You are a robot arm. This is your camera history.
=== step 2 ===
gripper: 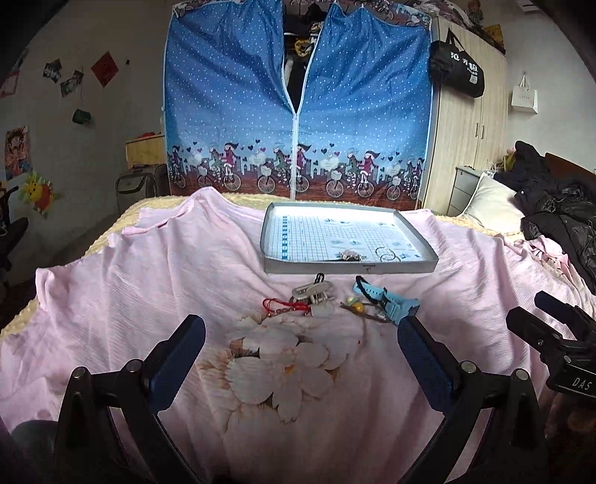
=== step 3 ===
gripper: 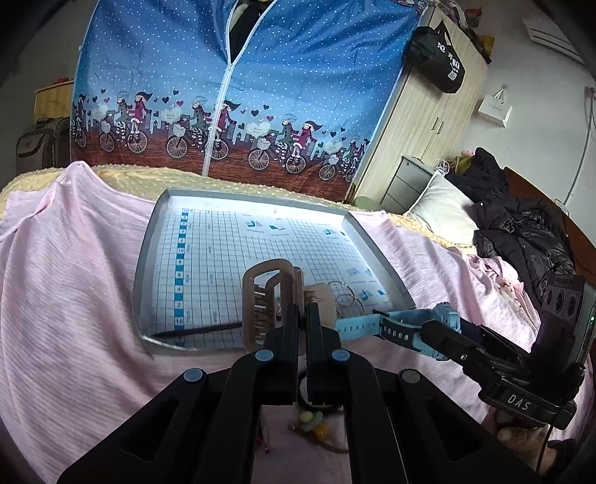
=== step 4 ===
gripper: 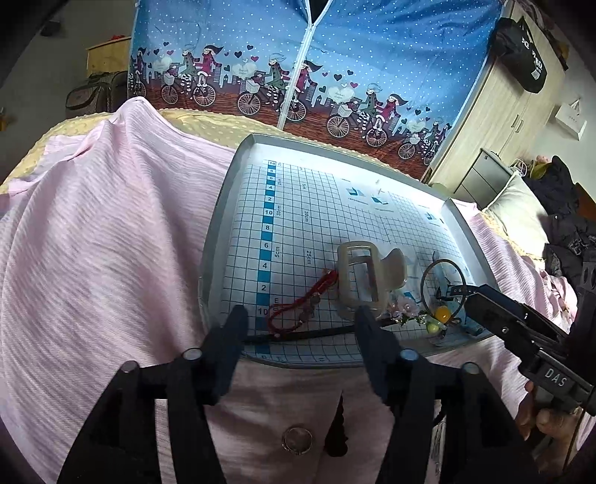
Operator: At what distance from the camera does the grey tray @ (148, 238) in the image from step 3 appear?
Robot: Looks like 0.228 metres.
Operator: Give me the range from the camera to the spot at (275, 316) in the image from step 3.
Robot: It's roughly 0.146 metres from the lens.
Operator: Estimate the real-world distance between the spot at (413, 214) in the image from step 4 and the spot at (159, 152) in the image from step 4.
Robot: Estimated: 0.346 metres.
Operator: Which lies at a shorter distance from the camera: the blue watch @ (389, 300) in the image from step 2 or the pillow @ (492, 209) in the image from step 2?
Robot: It's the blue watch.
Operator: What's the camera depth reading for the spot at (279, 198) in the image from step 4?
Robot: About 0.231 metres from the camera.
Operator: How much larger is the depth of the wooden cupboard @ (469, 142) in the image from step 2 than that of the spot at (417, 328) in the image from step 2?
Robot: 0.956 metres.
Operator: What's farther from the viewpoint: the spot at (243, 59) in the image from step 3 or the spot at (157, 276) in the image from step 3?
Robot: I think the spot at (243, 59) in the image from step 3.
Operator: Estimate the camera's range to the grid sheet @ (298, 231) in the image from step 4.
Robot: Its depth is about 0.214 metres.
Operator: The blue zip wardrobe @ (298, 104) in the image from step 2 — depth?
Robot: The camera is 0.990 metres from the blue zip wardrobe @ (298, 104) in the image from step 2.
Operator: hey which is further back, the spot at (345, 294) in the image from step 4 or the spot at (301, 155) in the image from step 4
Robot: The spot at (301, 155) in the image from step 4 is farther.
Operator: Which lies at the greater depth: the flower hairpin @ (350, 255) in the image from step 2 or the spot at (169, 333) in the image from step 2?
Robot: The flower hairpin @ (350, 255) in the image from step 2, I'd say.
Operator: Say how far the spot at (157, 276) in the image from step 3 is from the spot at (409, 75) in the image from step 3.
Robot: I get 1.373 metres.
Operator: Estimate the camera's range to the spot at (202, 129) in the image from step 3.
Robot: It's about 0.765 metres away.
